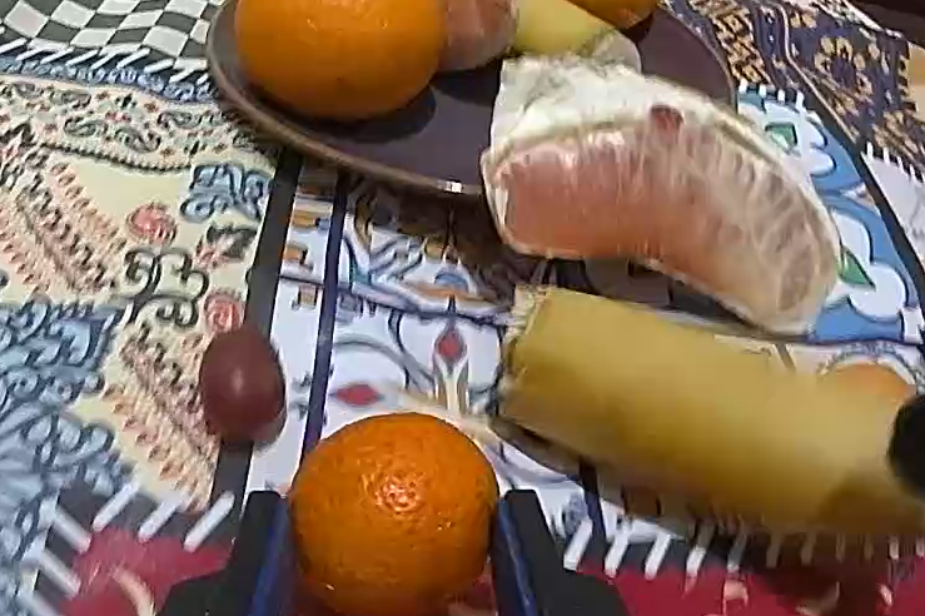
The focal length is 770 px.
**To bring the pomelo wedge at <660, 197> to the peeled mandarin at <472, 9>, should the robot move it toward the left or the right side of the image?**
left

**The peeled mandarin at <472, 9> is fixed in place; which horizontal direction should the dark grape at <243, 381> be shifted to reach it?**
right

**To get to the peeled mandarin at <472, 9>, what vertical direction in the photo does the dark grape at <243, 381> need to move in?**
up

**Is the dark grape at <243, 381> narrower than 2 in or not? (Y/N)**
Y

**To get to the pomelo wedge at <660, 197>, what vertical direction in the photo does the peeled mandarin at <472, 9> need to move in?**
down

